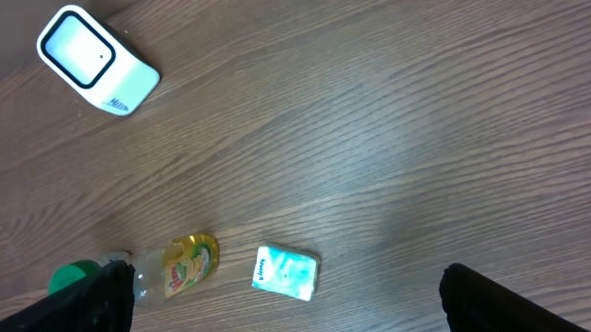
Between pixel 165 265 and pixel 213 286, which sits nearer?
pixel 165 265

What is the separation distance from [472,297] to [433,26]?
1.214ft

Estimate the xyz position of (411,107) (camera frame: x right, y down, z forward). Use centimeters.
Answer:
(13.9, -7.1, 36.8)

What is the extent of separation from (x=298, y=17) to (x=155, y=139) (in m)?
0.267

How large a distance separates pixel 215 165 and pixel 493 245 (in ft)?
1.157

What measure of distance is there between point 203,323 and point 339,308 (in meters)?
0.190

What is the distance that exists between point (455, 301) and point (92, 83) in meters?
0.472

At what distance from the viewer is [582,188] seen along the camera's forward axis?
1.053 feet

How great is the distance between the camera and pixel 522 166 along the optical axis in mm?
336

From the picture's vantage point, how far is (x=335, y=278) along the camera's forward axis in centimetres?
37.9

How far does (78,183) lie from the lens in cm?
48.4

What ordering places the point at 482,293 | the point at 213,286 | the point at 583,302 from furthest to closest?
1. the point at 213,286
2. the point at 583,302
3. the point at 482,293

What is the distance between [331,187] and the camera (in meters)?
0.386

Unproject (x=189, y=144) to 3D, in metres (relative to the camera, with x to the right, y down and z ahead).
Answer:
(-0.150, -0.031, 0.439)

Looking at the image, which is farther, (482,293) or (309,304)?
(309,304)

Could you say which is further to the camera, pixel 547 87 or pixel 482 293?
pixel 547 87

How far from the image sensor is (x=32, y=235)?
0.502 meters

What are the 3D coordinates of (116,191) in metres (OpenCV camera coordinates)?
(-0.272, 0.039, 0.465)

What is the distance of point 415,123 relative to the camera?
366mm

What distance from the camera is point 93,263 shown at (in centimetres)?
39.1

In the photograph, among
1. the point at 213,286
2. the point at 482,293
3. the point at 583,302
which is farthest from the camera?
the point at 213,286

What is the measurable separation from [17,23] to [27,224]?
350 millimetres

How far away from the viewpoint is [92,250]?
0.471 metres
